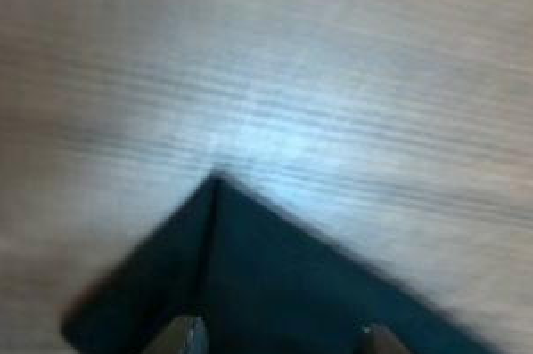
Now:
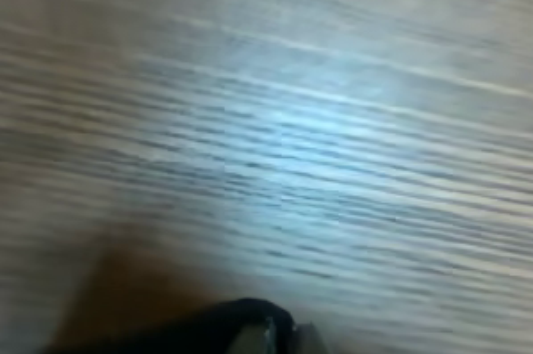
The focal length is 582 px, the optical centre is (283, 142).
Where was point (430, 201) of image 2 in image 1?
[477, 184]
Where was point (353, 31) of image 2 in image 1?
[398, 14]
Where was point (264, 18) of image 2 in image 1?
[312, 1]
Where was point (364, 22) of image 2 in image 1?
[407, 6]
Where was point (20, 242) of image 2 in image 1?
[69, 233]
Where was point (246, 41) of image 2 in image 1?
[295, 24]
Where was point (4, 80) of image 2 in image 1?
[52, 62]
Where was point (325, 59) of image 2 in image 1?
[372, 42]
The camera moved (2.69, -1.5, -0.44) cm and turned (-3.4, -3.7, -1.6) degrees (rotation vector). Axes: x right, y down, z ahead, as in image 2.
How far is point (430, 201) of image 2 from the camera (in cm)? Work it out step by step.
Same point in image 1: (477, 184)
Lens distortion: small
With the camera's turn undone = (477, 184) rotated by (3.4, 3.7, 1.6) degrees = (518, 156)
Shift in x = 518 - 430 = 88 px
Pixels from centre = 518 - 283 = 235 px
Depth = (focal length · move right - pixels from centre · move ahead) / shift = (582 · 2.69 - 235 · (-0.44)) / 88 = (1565.58 - (-103.4)) / 88 = 1668.98 / 88 = 19.0 cm
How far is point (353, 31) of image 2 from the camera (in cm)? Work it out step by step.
Same point in image 1: (398, 14)
Lens distortion: small
With the camera's turn undone = (398, 14) rotated by (3.4, 3.7, 1.6) degrees = (444, -21)
Shift in x = 444 - 353 = 91 px
Pixels from centre = 444 - 283 = 161 px
Depth = (focal length · move right - pixels from centre · move ahead) / shift = (582 · 2.69 - 161 · (-0.44)) / 91 = (1565.58 - (-70.84)) / 91 = 1636.42 / 91 = 18.0 cm
